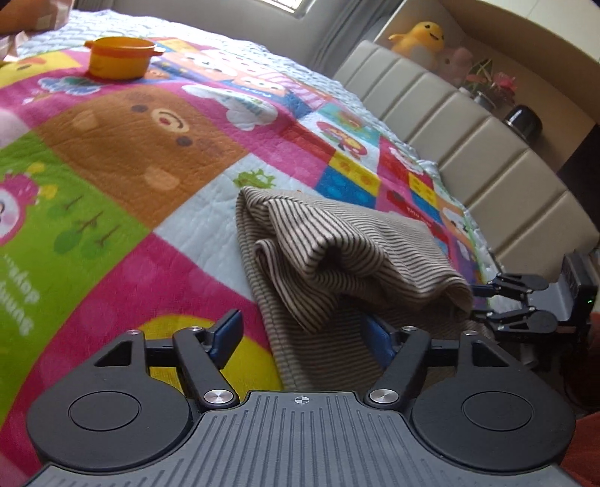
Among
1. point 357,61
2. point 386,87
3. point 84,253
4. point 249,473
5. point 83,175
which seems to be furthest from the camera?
point 357,61

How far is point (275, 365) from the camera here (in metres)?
0.176

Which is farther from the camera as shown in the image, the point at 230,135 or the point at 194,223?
the point at 230,135

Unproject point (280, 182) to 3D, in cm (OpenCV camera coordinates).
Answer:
(-2.5, -8.0, 33.5)

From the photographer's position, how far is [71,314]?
120 mm

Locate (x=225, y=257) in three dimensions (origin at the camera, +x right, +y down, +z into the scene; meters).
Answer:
(-0.059, 0.007, 0.214)

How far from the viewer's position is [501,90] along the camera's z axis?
31.36 inches

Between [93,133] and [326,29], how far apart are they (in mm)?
2288

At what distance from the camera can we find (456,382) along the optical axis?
0.061 metres

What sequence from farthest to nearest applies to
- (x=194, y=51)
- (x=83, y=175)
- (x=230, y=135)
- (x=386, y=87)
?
(x=386, y=87) > (x=194, y=51) > (x=230, y=135) > (x=83, y=175)

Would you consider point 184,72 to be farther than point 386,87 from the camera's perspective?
No

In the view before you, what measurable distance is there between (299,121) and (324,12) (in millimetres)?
1974

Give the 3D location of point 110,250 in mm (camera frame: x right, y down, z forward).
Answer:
(-131, 2, 161)

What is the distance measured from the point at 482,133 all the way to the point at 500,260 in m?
0.431

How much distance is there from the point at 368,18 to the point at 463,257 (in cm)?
219.5

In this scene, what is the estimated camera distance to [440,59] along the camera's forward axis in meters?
1.232

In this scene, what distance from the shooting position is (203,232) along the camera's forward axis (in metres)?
0.217

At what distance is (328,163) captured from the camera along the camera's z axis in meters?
0.434

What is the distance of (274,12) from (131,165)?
217.4 cm

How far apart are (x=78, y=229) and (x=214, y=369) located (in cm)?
16.5

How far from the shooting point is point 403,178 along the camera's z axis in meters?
0.620

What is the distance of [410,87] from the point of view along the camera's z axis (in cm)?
98.6

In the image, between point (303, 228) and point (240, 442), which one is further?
point (303, 228)
